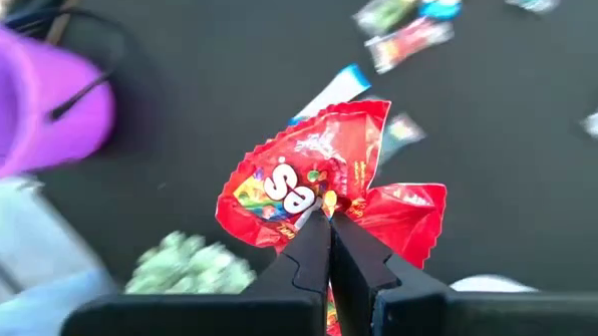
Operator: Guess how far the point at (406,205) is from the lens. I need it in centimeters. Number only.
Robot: 11.6
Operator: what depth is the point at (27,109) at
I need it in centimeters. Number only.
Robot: 33.9
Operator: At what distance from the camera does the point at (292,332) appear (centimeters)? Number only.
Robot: 3.5
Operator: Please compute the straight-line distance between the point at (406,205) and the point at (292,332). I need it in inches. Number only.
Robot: 3.5
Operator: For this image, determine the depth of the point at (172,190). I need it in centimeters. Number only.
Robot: 45.7
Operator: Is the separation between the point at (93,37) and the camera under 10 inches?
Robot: No
